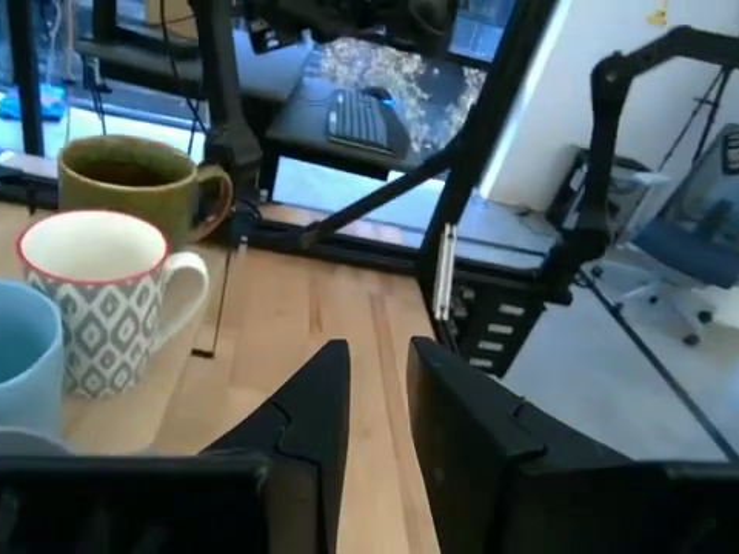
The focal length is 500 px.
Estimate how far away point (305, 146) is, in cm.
118.6
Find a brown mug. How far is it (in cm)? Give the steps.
Position in the image: (131, 160)
Edges: (58, 157), (225, 216)
Span in the image = sqrt((225 - 58)^2 + (216 - 157)^2) = 177 px
Physical span ≈ 15.5 cm
Depth = focal length * physical span / span in the image = 500 * 15.5 / 177 = 43.8 cm
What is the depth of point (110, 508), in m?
0.035
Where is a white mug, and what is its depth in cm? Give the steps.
Position in the image: (97, 262)
Edges: (93, 210), (148, 362)
Span in the image = sqrt((148 - 93)^2 + (362 - 210)^2) = 162 px
Physical span ≈ 10.7 cm
Depth = focal length * physical span / span in the image = 500 * 10.7 / 162 = 33.0 cm
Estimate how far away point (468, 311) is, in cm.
88.7
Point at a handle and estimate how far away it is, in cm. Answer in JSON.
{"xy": [187, 260], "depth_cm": 33.0}
